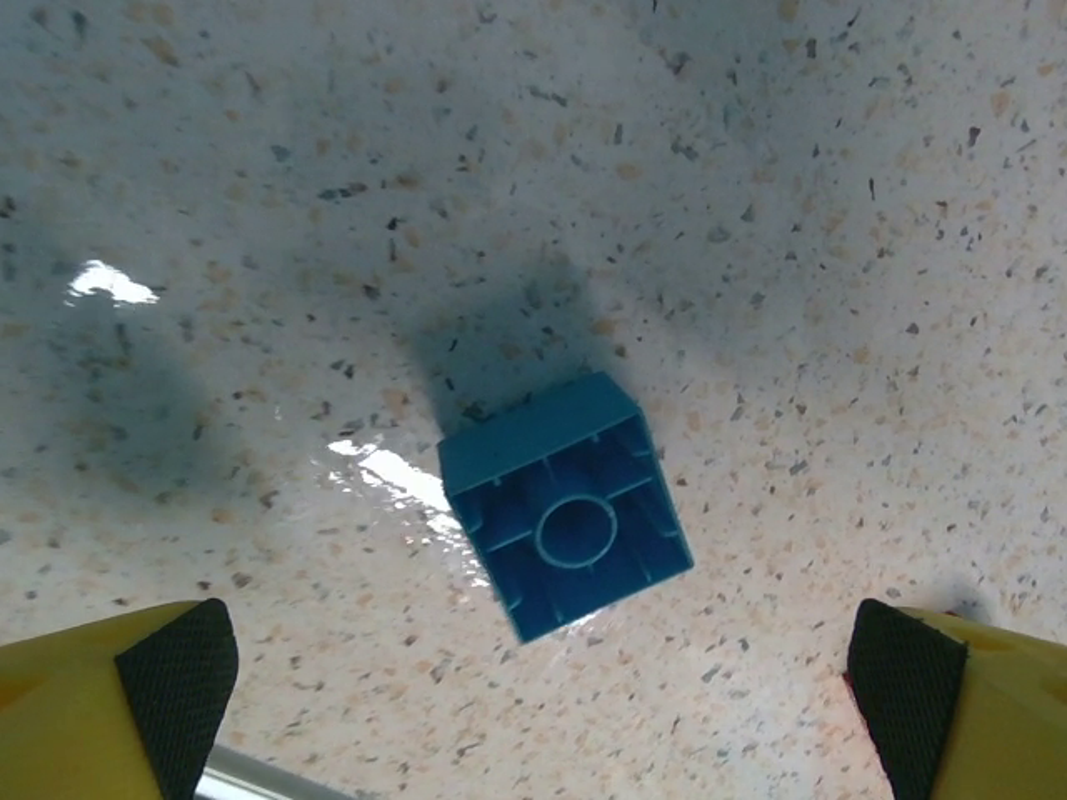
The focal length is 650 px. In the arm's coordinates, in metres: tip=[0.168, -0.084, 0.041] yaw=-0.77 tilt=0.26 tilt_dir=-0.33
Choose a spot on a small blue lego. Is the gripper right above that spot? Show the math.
Small blue lego: at (554, 484)
Where the gripper would land: (522, 578)
Gap right in the image ≈ 0.005 m
Gap up in the image ≈ 0.016 m
Image right, in the arm's axes = (cos(yaw), sin(yaw)) = (cos(-0.77), sin(-0.77)) = (0.718, -0.696)
Image up, in the arm's axes = (-sin(yaw), cos(yaw)) = (0.696, 0.718)
Move = gap right * image right + gap up * image up = 0.005 * (0.718, -0.696) + 0.016 * (0.696, 0.718) = (0.015, 0.008) m
Goal = tip + move = (0.168, -0.084) + (0.015, 0.008) = (0.183, -0.076) m
Distance to move = sqrt(0.015^2 + 0.008^2) = 0.017 m
Lined up (within 0.02 m)? 0.017 < 0.02, so yes
